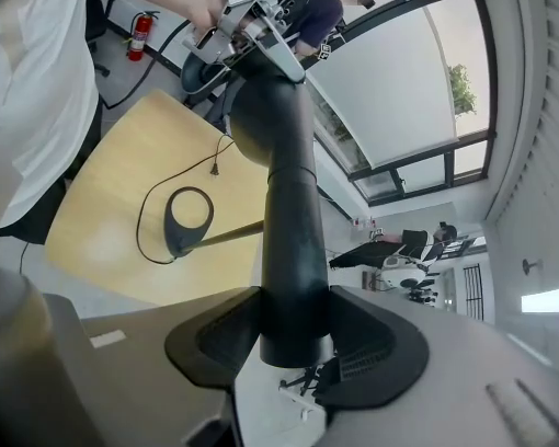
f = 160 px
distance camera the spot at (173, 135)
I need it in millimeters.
451 millimeters
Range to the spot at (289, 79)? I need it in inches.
7.0 inches
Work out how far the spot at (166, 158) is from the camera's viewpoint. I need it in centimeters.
43.6 centimeters
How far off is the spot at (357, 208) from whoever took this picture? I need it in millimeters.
2582 millimeters
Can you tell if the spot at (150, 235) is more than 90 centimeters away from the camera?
no
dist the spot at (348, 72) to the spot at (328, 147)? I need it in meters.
0.948 meters
